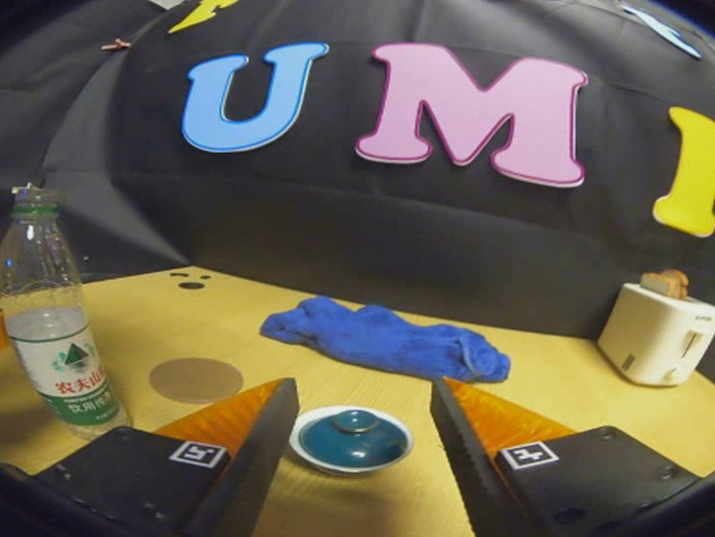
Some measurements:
The surface at (x=130, y=330) to the surface at (x=219, y=122), how far (centimeters)? Leave out the unit.
=> 47.2
The surface at (x=293, y=270) to the surface at (x=292, y=172), how far (centimeters)? Leave out the unit.
=> 20.9
The surface at (x=493, y=131) to the surface at (x=408, y=104), how far (centimeters)? Leave out the unit.
=> 14.2
Tell me how far into the scene the surface at (x=408, y=104) sits, measured from the camera. Measure in centimeters. Leave out the unit.
=> 41.3
i need the depth for the surface at (x=292, y=172)
Measure in centimeters. Leave out the unit.
=> 50.7
Looking at this photo, what's the depth of the surface at (x=130, y=330) (centimeters)? Leave out the unit.
=> 30.5
